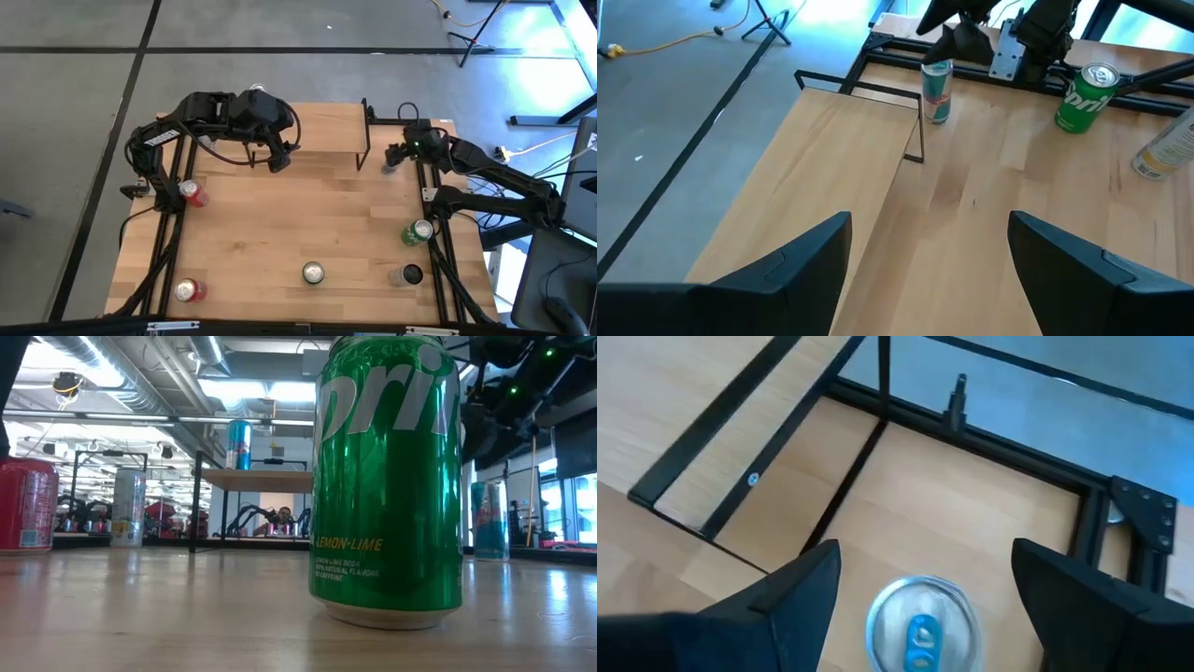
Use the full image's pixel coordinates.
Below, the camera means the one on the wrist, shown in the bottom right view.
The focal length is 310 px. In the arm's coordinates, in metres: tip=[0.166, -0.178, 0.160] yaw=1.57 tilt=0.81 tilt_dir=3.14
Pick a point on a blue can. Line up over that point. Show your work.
Blue can: at (921, 623)
Spot straight below the gripper: (919, 579)
Offset right in the image ≈ 0.001 m
Offset up in the image ≈ -0.020 m
Image right, in the arm's axes = (cos(yaw), sin(yaw)) = (cos(1.57), sin(1.57)) = (0.001, 1.000)
Image up, in the arm's axes = (-sin(yaw), cos(yaw)) = (-1.000, 0.001)
Move = offset right · image right + offset up · image up = 0.001 · (0.001, 1.000) + (-0.020) · (-1.000, 0.001) = (0.020, 0.001) m
New position = tip + move = (0.166, -0.178) + (0.020, 0.001) = (0.186, -0.177) m
Length of the move = √(0.020² + 0.001²) = 0.02002 m
Lined up before the move (within 0.02 m)? 0.02002 ≥ 0.02, so no
